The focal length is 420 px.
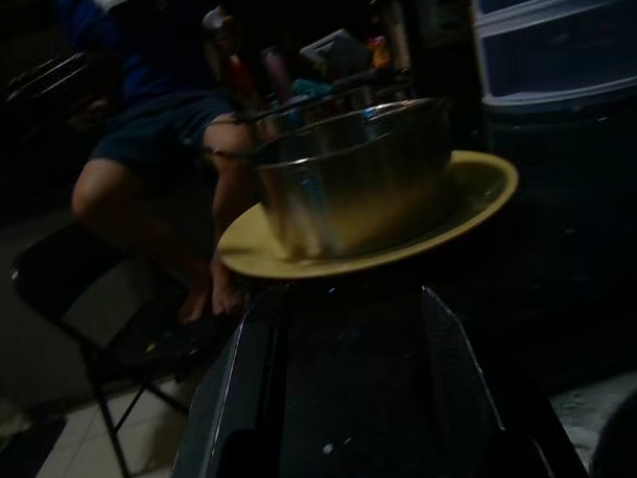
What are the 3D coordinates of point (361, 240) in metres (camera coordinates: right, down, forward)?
(0.025, 0.000, 0.245)

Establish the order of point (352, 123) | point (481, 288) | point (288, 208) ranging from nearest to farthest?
point (481, 288), point (288, 208), point (352, 123)

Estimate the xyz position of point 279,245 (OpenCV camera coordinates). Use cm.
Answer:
(-2.6, 0.4, 28.2)

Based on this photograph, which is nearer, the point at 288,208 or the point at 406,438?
the point at 406,438

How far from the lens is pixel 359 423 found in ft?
0.484

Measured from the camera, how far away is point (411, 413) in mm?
144

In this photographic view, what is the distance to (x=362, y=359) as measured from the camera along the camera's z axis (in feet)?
0.586

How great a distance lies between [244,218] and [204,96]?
2.454 ft

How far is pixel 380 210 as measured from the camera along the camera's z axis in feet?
0.783

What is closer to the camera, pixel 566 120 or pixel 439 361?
pixel 439 361

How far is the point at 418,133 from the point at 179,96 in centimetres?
91.0

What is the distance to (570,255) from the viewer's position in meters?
0.204

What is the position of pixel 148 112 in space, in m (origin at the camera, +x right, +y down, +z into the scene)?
(-0.404, -0.304, 1.014)

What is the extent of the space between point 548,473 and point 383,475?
0.073m

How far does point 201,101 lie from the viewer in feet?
3.228

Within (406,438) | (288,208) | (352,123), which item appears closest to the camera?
(406,438)

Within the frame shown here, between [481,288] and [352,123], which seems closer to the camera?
[481,288]

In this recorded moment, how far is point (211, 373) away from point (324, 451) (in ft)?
0.256

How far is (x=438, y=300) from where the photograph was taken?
10.3cm

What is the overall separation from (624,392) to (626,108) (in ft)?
1.178

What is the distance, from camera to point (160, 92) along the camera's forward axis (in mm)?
1061

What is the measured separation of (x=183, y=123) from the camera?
38.85 inches

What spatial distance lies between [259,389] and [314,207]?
17.5cm
